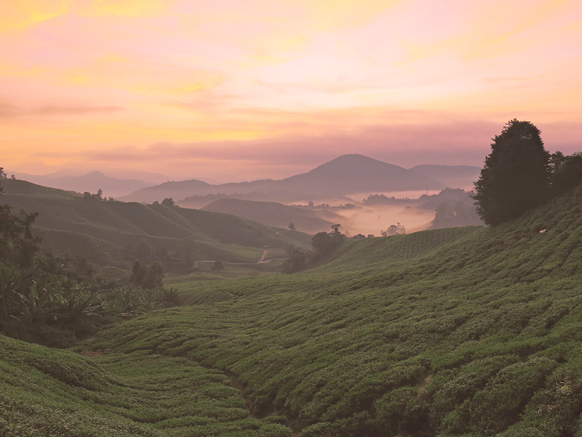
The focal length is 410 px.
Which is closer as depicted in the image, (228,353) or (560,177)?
(228,353)

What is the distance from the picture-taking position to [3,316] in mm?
37743

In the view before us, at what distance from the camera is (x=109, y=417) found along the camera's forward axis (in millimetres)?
21407

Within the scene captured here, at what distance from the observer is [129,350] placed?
40473 mm

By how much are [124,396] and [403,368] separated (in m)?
17.5

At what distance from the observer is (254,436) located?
21553 millimetres

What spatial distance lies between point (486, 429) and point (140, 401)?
2007cm

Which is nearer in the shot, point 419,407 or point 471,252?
point 419,407

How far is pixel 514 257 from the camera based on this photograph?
41758 mm

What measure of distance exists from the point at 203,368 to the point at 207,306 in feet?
99.7

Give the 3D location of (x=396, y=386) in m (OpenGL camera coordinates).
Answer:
(5.74, -9.12, -22.30)

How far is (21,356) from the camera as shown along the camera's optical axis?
26.0 m

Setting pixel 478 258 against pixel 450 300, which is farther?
pixel 478 258

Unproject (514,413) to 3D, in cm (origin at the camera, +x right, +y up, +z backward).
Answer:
(953, -828, -1744)

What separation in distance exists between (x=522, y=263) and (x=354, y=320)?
57.1ft

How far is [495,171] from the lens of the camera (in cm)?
5536

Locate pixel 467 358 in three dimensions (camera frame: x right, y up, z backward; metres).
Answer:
(9.87, -7.83, -22.91)

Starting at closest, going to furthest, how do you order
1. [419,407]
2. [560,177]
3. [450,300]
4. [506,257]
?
[419,407]
[450,300]
[506,257]
[560,177]

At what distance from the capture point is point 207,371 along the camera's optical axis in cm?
3348

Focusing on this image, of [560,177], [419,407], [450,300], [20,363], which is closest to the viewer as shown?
[419,407]

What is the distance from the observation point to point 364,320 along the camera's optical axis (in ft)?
117

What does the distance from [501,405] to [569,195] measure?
133 feet

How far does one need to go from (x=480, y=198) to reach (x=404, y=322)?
33.7 m
